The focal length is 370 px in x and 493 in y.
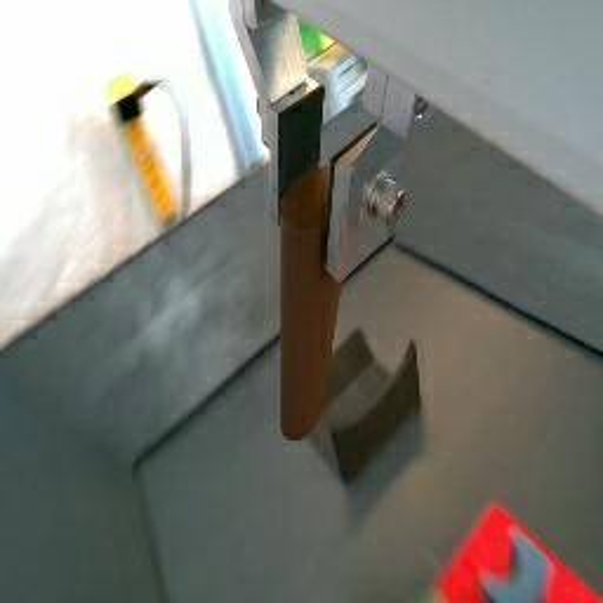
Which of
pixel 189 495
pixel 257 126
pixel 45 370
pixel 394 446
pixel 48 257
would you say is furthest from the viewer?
pixel 257 126

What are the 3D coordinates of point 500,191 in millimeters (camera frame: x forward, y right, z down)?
(520, 293, -120)

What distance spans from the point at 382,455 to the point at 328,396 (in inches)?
3.48

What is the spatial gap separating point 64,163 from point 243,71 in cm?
32.2

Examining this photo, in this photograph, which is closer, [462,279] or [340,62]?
[462,279]

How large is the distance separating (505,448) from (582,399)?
0.309ft

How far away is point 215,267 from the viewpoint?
23.26 inches

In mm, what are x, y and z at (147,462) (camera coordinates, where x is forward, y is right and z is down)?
(516, -207, 167)

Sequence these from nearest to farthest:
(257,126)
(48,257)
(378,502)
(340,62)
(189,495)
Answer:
(378,502)
(189,495)
(48,257)
(257,126)
(340,62)

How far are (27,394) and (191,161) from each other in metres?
0.38

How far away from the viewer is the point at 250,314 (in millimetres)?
585

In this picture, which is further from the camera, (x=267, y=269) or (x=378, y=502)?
(x=267, y=269)

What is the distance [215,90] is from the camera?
2.124ft

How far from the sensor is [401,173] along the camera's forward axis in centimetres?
67.0

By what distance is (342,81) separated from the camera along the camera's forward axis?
1.18 metres

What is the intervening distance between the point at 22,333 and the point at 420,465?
55.3 cm

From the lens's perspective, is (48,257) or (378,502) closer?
(378,502)

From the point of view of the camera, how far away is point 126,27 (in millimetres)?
569

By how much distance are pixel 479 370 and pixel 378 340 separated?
13.5 centimetres

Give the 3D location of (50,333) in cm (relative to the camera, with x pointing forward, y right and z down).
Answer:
(52.5, -35.0, 3.1)

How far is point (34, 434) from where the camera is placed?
17.86 inches

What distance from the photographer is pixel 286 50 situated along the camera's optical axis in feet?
0.39

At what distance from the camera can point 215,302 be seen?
0.58m
